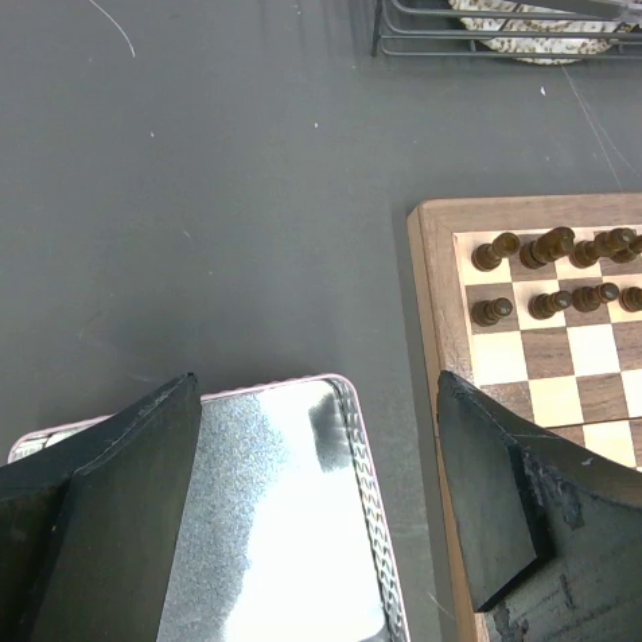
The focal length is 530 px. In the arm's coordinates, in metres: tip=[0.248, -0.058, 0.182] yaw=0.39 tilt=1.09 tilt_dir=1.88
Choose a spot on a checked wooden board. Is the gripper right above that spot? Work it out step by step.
Checked wooden board: pixel (633, 385)
Spot straight below the gripper: (279, 412)
Error right in the picture: about 0.214 m
Error up in the picture: about 0.015 m
Picture right, in the arm's axes = (cos(yaw), sin(yaw)) = (cos(0.39), sin(0.39)) = (0.925, 0.380)
Picture up, in the arm's axes = (-sin(yaw), cos(yaw)) = (-0.380, 0.925)
Move = error right * picture right + error up * picture up = 0.214 * (0.925, 0.380) + 0.015 * (-0.380, 0.925) = (0.192, 0.095) m
Target = tip + move = (0.248, -0.058) + (0.192, 0.095) = (0.440, 0.037) m
Distance to move = sqrt(0.192^2 + 0.095^2) = 0.214 m
Lined up (within 0.02 m)? 0.214 >= 0.02, so no
